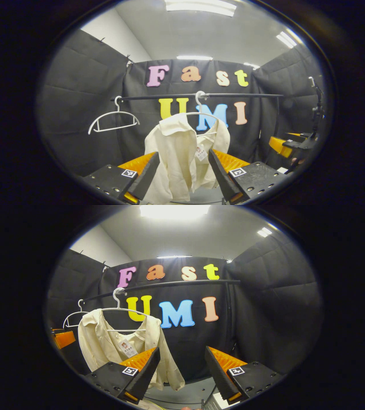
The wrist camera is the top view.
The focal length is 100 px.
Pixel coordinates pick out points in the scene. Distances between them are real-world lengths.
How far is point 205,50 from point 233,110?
219.3 centimetres

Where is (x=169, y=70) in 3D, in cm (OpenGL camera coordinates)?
(-17.9, 47.6, -118.7)

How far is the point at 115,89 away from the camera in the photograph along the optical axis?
1008 millimetres

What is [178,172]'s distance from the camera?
0.26m

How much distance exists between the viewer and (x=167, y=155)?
0.853 feet

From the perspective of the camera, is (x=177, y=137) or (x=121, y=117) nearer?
(x=177, y=137)

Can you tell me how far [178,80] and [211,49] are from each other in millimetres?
1918

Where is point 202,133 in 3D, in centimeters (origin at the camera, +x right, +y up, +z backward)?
(22.6, -39.4, -99.8)

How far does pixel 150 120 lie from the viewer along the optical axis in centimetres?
104.4

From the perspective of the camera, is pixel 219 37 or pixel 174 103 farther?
pixel 219 37

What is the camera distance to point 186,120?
316 millimetres

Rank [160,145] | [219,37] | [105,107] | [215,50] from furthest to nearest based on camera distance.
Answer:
[215,50] > [219,37] > [105,107] > [160,145]

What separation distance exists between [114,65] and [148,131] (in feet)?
3.71

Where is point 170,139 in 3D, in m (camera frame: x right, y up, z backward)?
(-0.038, -0.129, -0.274)

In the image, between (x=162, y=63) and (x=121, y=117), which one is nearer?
(x=121, y=117)

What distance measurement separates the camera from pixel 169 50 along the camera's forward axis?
2.36 meters

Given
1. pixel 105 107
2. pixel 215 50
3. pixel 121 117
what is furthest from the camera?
pixel 215 50

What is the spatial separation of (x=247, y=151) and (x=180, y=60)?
1718mm

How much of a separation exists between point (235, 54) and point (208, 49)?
0.84 m

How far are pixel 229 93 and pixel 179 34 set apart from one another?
6.349 ft

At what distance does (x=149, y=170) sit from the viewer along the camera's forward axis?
0.273 feet

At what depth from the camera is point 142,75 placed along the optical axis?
119.5 cm

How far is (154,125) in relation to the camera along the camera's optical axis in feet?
3.37
